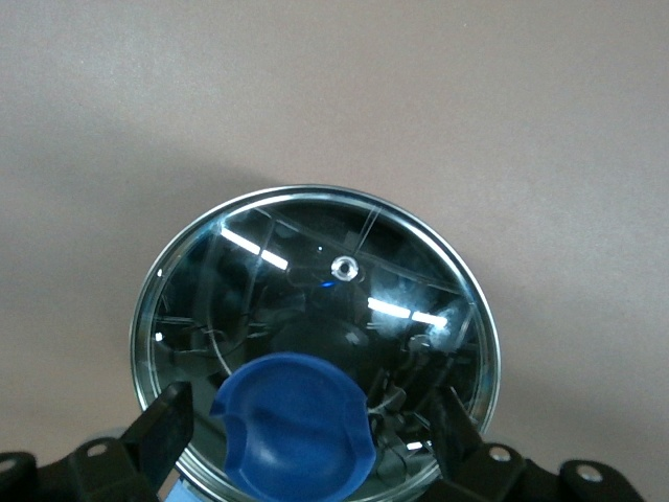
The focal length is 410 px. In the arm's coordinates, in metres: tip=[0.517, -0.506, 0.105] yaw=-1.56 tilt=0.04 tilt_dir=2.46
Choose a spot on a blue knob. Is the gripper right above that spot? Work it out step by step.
Blue knob: pixel (295, 425)
Where the gripper would land: (312, 408)
Offset right in the image ≈ -0.004 m
Offset up in the image ≈ 0.004 m
Image right, in the arm's axes = (cos(yaw), sin(yaw)) = (cos(-1.56), sin(-1.56)) = (0.011, -1.000)
Image up, in the arm's axes = (-sin(yaw), cos(yaw)) = (1.000, 0.011)
Move = offset right · image right + offset up · image up = -0.004 · (0.011, -1.000) + 0.004 · (1.000, 0.011) = (0.004, 0.004) m
Goal = tip + move = (0.517, -0.506) + (0.004, 0.004) = (0.521, -0.502) m
Distance to move = √(0.004² + 0.004²) = 0.006 m
Lined up (within 0.02 m)? 0.006 < 0.02, so yes
